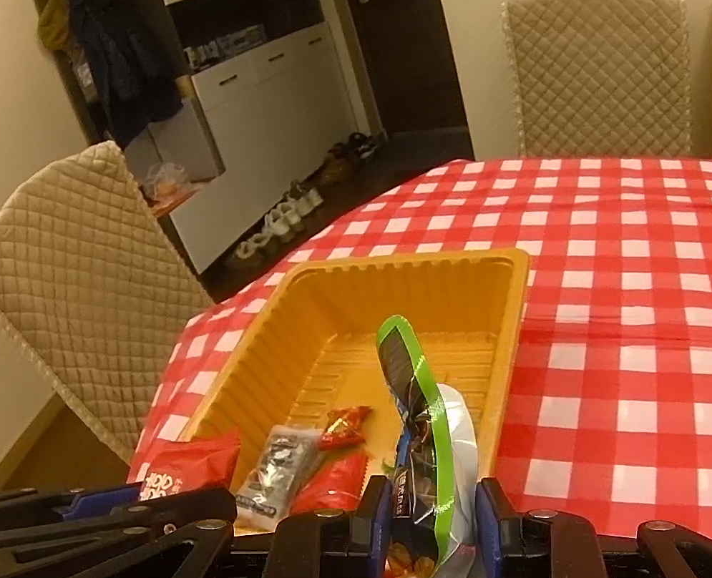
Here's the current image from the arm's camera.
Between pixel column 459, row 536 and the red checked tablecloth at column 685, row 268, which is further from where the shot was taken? the red checked tablecloth at column 685, row 268
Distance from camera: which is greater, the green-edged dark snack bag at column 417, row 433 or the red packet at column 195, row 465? the red packet
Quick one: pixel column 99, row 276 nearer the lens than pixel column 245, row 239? yes
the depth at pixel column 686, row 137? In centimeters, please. 105.5 centimetres
